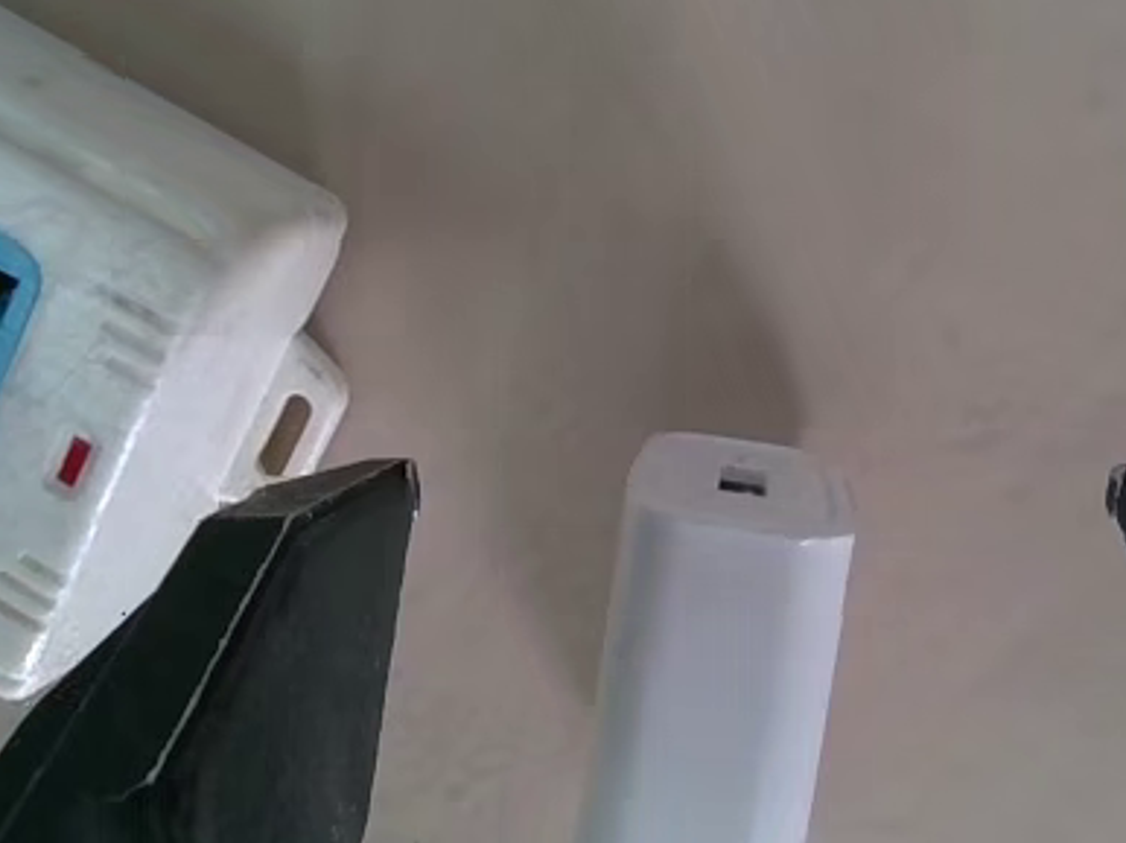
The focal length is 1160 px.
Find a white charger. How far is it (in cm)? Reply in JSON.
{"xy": [716, 701], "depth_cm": 11.4}
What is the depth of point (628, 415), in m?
0.144
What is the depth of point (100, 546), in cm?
11.8
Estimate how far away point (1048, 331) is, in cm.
13.8
